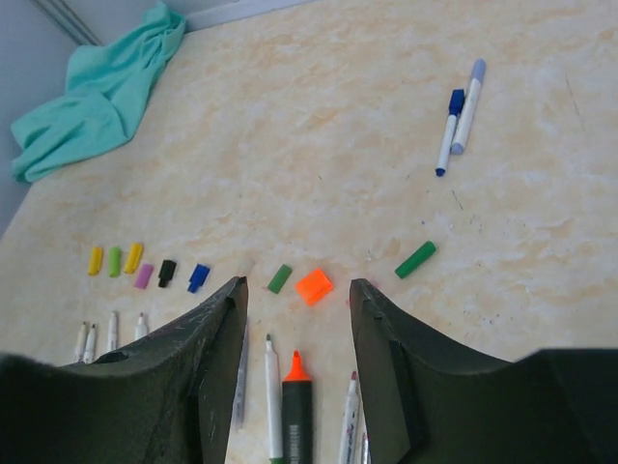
Left/right offset of the small blue cap located at [458, 96] with respect to the end effector (inches)? Tell me briefly.
It's 6.4 inches right.
By how much, and which way, is the white pen located at [351, 416] off to the side of the gripper (inches)? Tell me briefly.
Close to 1.5 inches right.
How far must the jaws travel forward to reach the level of the small blue cap located at [458, 96] (inches)? Tell me briefly.
The small blue cap located at [458, 96]: 11.4 inches.
What's the camera depth reading for the white pen located at [351, 416] (inches)? Tell me briefly.
About 12.2 inches.
